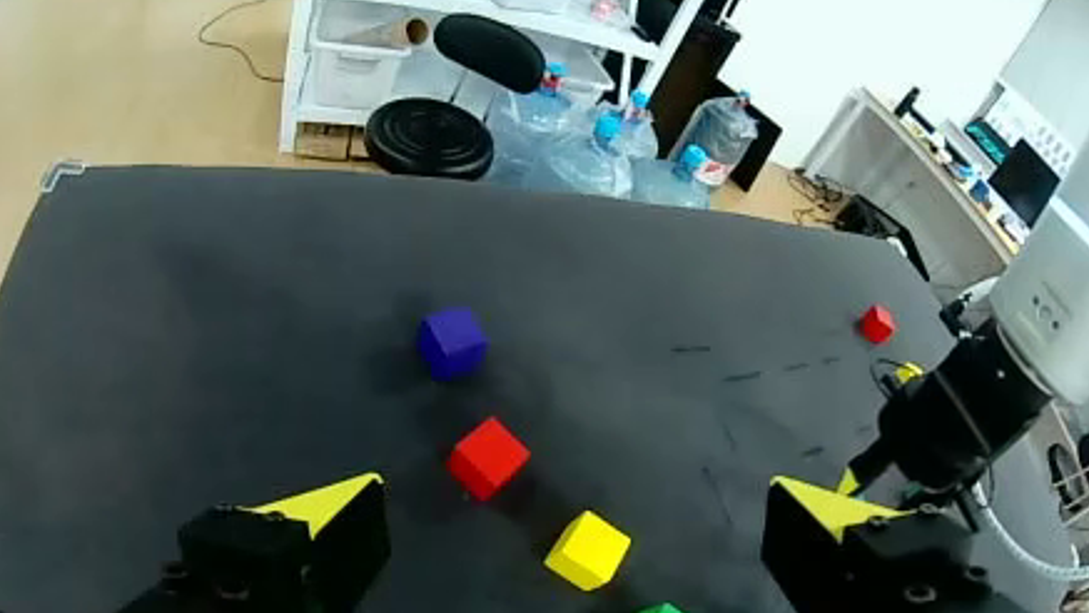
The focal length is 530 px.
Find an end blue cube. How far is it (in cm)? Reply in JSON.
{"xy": [454, 342], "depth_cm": 30.2}
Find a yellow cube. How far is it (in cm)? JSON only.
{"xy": [586, 556], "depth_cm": 24.4}
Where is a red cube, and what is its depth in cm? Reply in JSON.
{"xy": [487, 457], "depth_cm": 26.1}
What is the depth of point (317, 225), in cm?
35.0
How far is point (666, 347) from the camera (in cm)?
41.4
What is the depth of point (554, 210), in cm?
47.4
